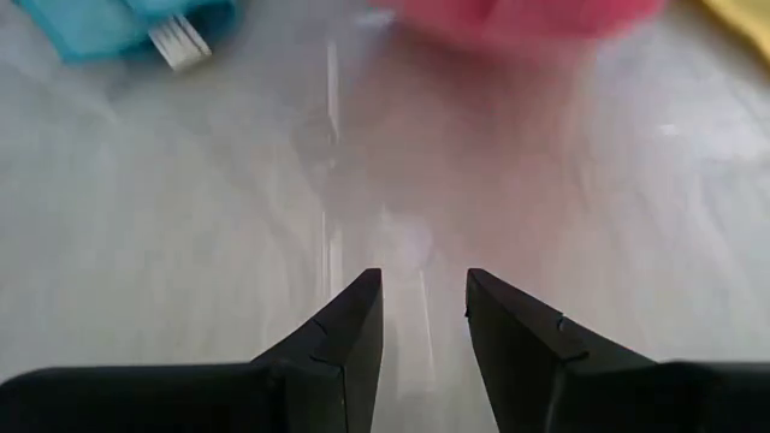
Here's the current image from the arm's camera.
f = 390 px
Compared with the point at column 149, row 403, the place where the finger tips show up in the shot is higher.
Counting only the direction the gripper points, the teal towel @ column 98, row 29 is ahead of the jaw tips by 0.104 meters.
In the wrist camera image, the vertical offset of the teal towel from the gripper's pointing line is 0.075 meters up.
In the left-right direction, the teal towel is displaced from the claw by 0.148 meters left.
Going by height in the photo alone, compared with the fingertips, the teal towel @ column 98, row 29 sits higher.
